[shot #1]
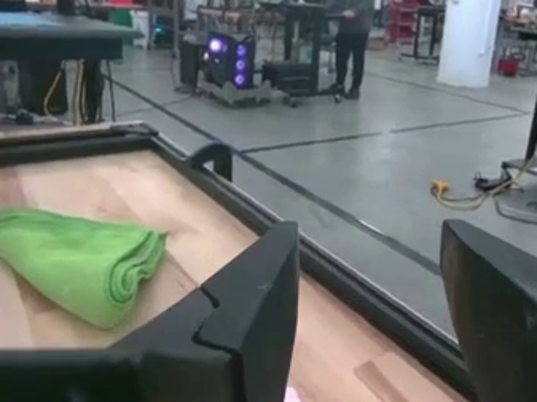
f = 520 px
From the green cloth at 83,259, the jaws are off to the right as seen in the photo.
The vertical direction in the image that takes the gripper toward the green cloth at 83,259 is down.
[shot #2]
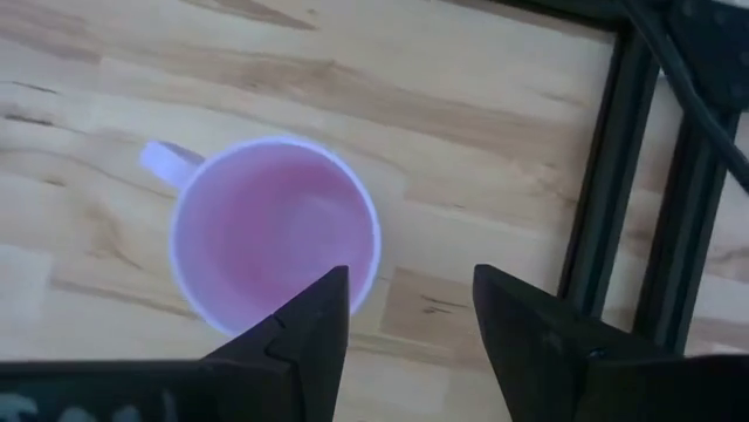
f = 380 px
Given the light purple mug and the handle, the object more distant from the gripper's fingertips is the handle.
